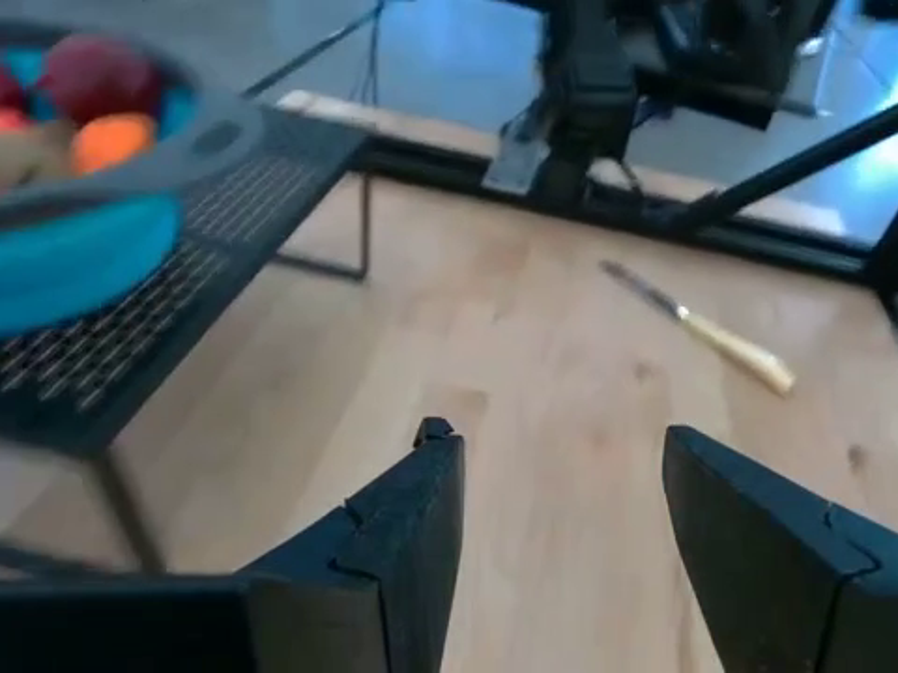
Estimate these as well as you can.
What is the Euclidean distance from the gripper fingertips to the blue bowl at (21, 258)? Answer in a sentence.
Answer:
The fingertips are 21.1cm from the blue bowl at (21, 258).
I'd like the distance from the camera to the red ball at (100, 81). Answer in a sentence.
Answer:
That's 27.2cm.
In the camera on the hand, the red ball at (100, 81) is how much up or down from the gripper center line? Tell me briefly.
Answer:
Should be 7.4cm up.
